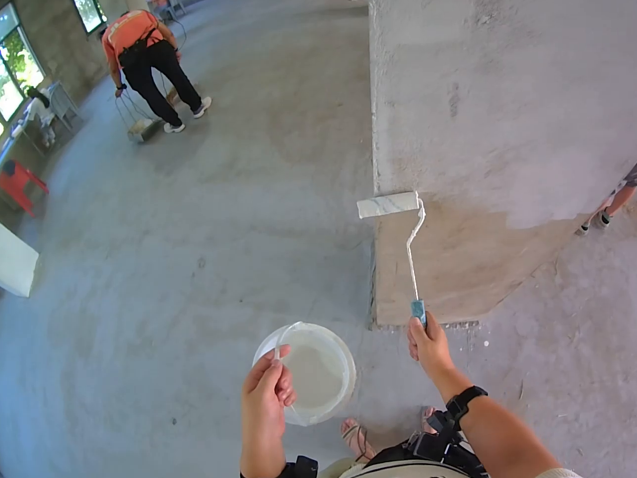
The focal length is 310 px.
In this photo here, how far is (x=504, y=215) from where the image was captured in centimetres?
52.7

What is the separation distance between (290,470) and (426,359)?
27.8 centimetres

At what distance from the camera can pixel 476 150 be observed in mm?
392

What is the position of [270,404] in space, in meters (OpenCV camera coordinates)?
(-0.068, 0.202, 0.339)

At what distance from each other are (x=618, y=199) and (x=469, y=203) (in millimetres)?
1791

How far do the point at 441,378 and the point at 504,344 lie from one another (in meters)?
1.107

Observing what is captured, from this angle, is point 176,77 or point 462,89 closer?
point 462,89

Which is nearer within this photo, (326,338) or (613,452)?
(326,338)

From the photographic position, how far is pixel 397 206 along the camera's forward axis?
1.604 feet

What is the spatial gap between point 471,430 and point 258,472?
0.999 feet

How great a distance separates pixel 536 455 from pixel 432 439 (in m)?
0.171

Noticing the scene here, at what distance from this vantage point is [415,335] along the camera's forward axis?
47.3 cm

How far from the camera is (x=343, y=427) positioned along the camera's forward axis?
118.3 centimetres

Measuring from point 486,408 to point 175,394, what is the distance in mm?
1621

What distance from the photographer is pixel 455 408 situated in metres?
0.382

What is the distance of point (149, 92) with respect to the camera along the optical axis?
2139 mm

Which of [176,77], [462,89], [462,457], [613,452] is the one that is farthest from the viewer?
[176,77]

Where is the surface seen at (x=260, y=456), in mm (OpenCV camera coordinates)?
(-86, 266, 309)

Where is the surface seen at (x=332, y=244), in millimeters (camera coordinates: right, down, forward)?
(77, 32, 1664)

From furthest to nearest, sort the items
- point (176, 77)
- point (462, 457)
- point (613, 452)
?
point (176, 77)
point (613, 452)
point (462, 457)

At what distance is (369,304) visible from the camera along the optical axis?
1439 mm

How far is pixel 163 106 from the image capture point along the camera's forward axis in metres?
2.316
